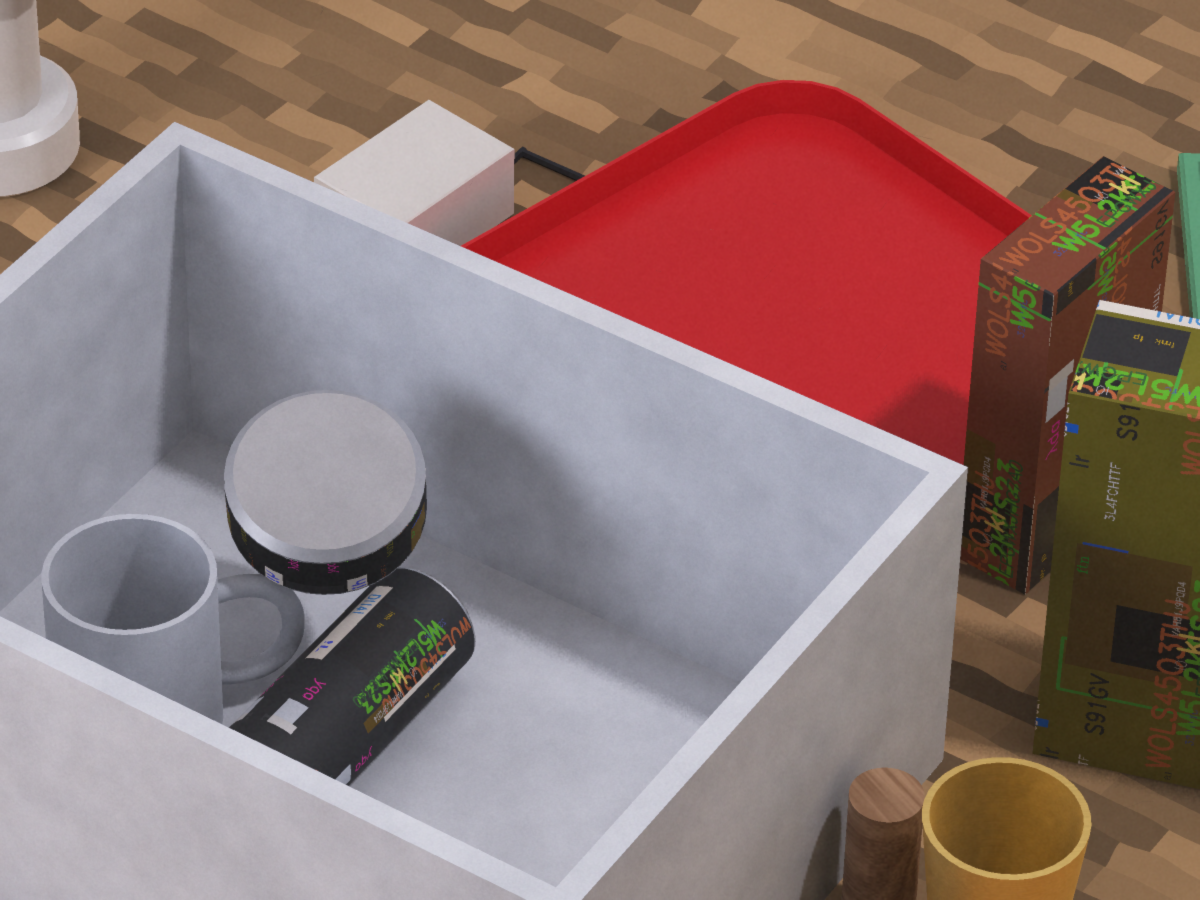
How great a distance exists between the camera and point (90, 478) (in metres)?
2.394

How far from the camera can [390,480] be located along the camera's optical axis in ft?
7.448

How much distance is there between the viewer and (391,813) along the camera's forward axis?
205.2 cm

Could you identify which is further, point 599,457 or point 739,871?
point 599,457

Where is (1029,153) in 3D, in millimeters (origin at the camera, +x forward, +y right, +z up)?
(2621, 208, 144)

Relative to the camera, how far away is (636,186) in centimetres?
259.3

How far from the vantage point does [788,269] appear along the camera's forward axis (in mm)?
2549

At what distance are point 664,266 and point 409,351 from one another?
0.793 ft

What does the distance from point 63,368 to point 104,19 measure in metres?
0.396

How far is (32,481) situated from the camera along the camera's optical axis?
92.51 inches

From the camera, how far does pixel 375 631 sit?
228.8cm

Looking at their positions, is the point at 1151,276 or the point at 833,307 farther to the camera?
the point at 833,307

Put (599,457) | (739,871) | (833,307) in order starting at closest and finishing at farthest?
(739,871)
(599,457)
(833,307)

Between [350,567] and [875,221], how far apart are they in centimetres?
42.5

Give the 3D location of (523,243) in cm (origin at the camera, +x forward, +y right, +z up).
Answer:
(255.9, -3.6, 9.8)

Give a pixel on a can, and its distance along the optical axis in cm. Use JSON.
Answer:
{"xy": [325, 492], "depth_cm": 226.7}

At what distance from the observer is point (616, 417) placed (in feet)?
7.509

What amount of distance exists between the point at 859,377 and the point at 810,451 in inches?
10.45

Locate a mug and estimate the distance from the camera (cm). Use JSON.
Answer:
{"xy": [157, 608], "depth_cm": 232.4}
